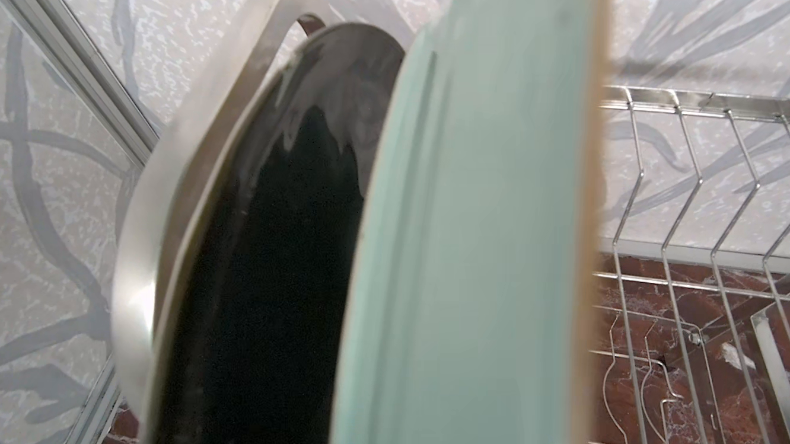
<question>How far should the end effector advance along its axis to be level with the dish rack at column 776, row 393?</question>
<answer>Along where the gripper points, the separation between its tips and the dish rack at column 776, row 393 is 0.125 m.</answer>
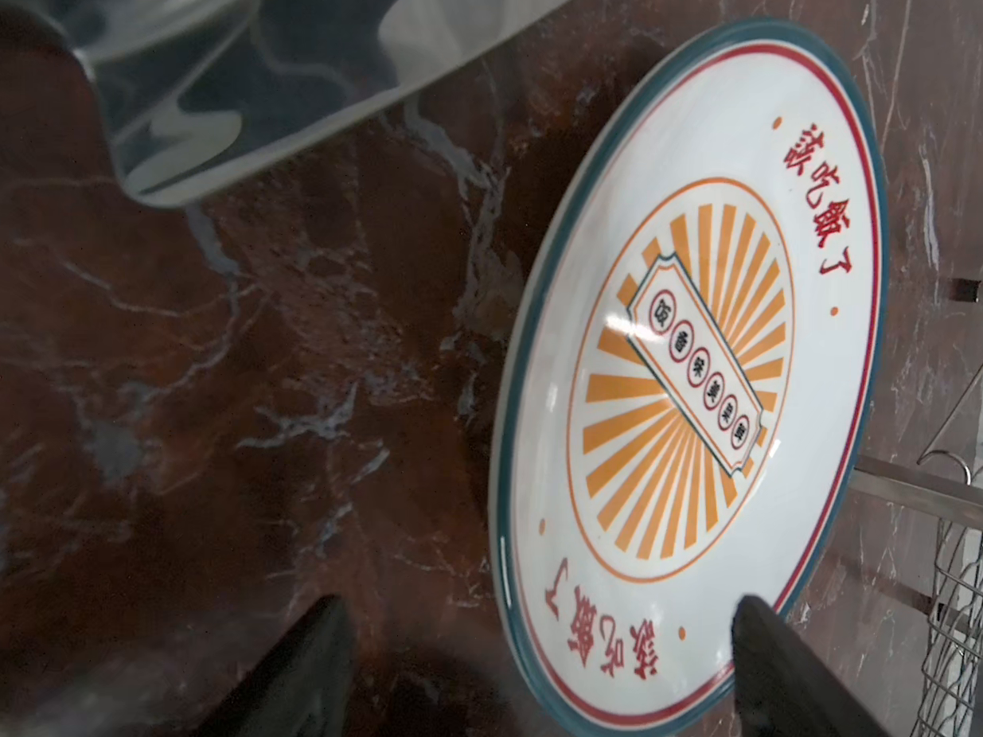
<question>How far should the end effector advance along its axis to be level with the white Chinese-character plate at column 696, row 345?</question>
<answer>Along where the gripper points, the separation between its tips and the white Chinese-character plate at column 696, row 345 is 0.089 m.</answer>
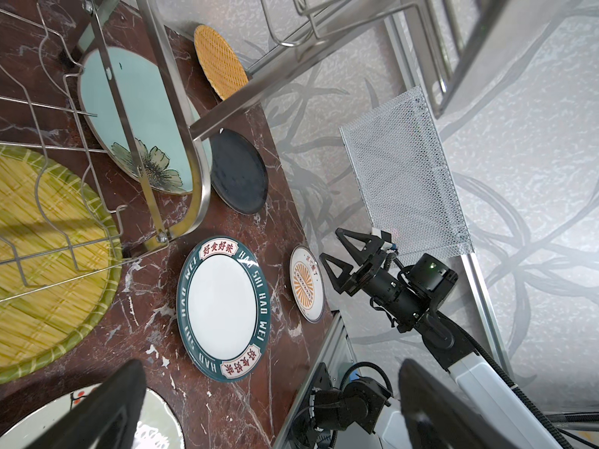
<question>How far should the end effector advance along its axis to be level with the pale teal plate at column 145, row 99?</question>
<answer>Along where the gripper points, the separation between its tips and the pale teal plate at column 145, row 99 is 0.360 m.</answer>
